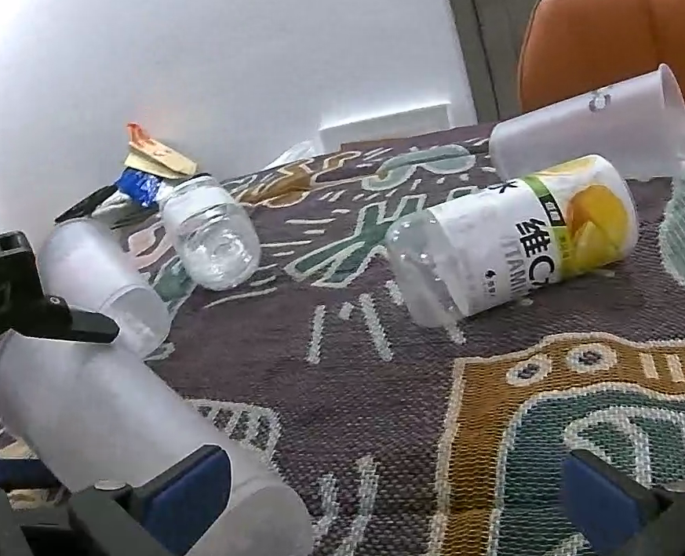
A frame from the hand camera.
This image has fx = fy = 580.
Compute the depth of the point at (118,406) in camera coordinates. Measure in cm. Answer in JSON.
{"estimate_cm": 22.2}
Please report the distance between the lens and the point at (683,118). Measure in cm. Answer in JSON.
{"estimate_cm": 35.4}
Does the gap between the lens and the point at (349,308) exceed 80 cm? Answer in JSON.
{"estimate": false}
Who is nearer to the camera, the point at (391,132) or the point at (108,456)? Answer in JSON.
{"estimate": "point at (108,456)"}
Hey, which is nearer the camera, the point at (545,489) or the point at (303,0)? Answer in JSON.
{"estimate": "point at (545,489)"}
